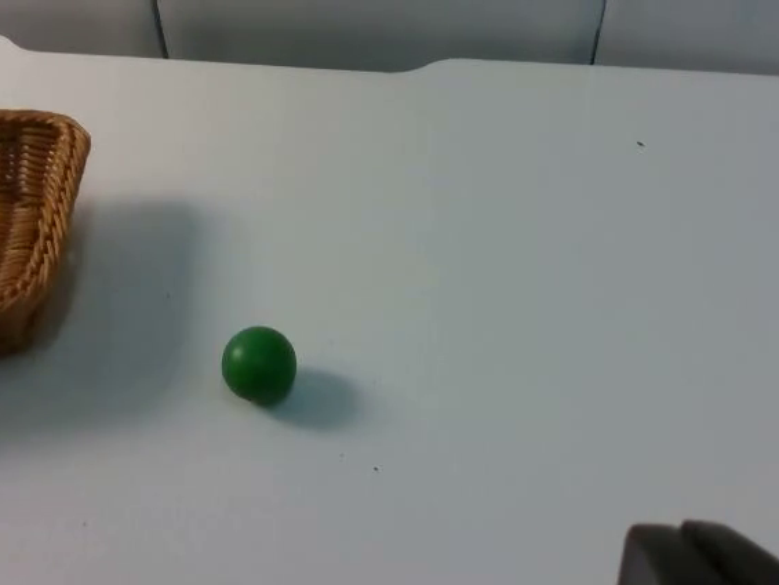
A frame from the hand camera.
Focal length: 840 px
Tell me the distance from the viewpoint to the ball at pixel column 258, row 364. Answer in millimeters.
~471 millimeters

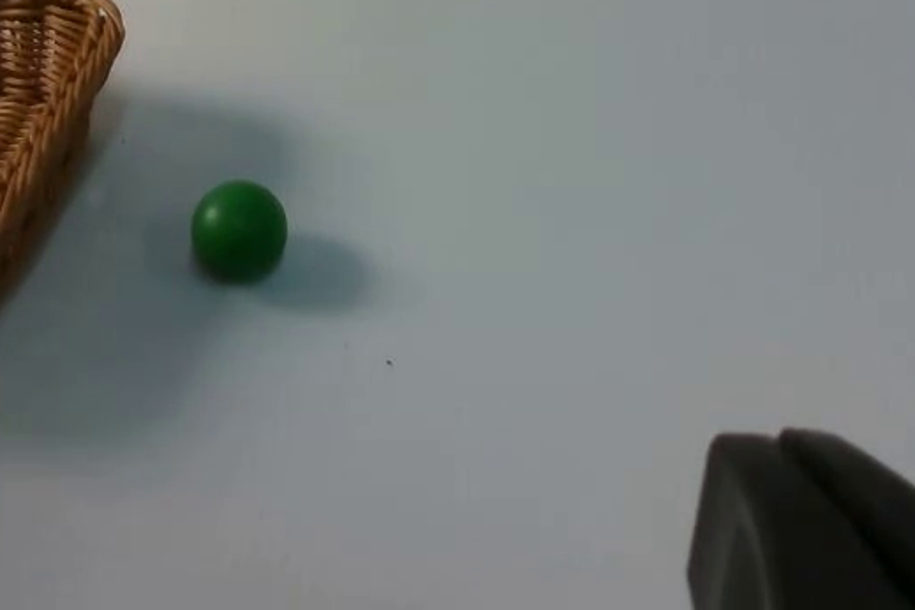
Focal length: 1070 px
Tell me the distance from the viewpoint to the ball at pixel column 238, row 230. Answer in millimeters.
~471 millimeters

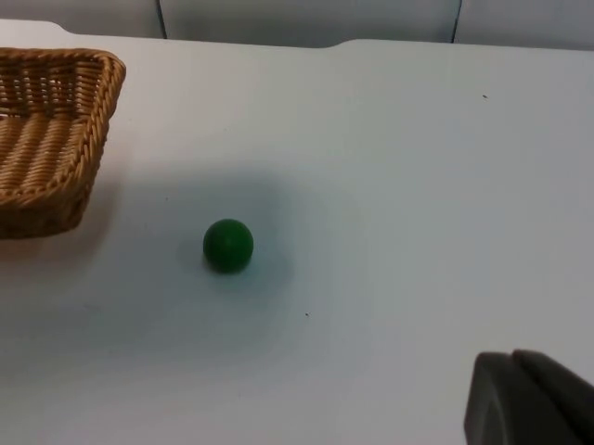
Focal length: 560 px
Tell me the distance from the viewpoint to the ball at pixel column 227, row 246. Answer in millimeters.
~471 millimeters

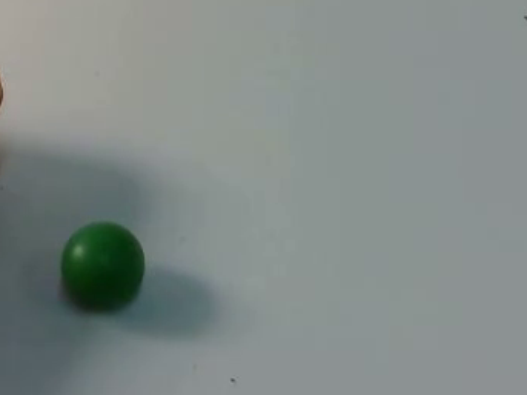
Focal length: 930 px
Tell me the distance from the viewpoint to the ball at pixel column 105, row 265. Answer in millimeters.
~471 millimeters

